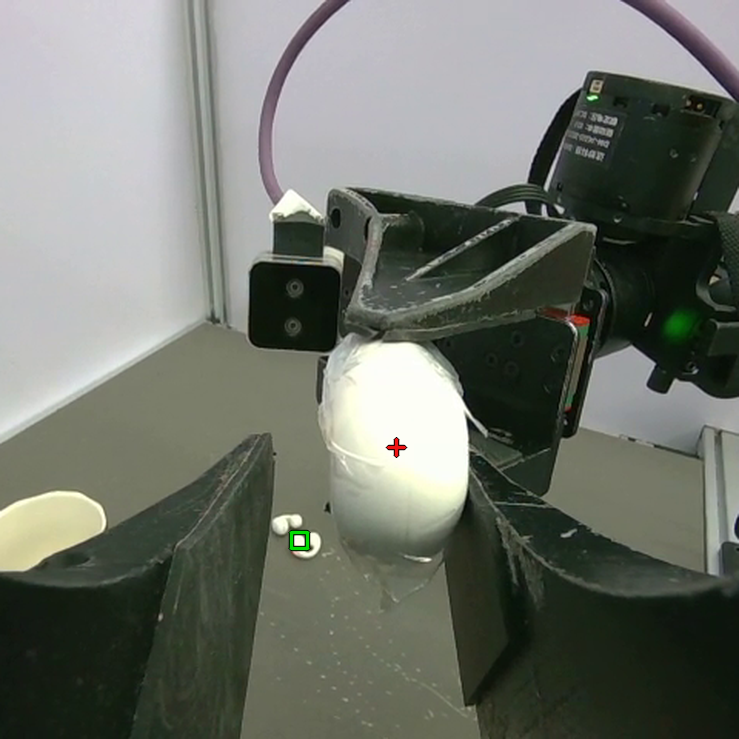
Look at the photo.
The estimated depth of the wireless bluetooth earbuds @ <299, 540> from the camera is 54.6 cm.
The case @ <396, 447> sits 10.3 cm from the camera.
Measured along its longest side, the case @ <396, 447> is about 4.6 cm.
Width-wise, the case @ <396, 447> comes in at 2.6 cm.
